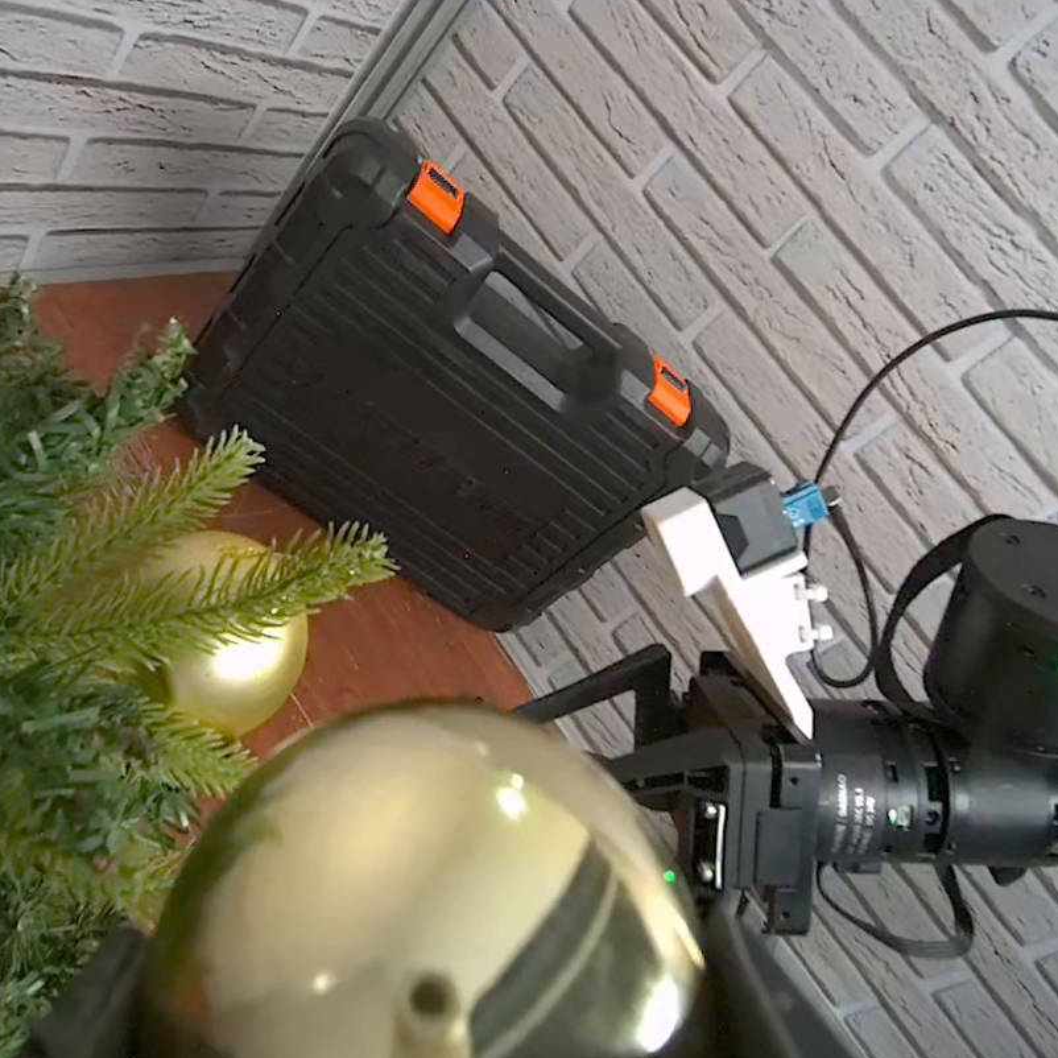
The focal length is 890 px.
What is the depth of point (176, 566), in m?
0.234
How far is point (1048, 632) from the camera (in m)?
0.297
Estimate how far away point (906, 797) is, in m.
0.325
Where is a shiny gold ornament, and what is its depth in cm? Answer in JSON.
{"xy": [422, 972], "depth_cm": 7.1}
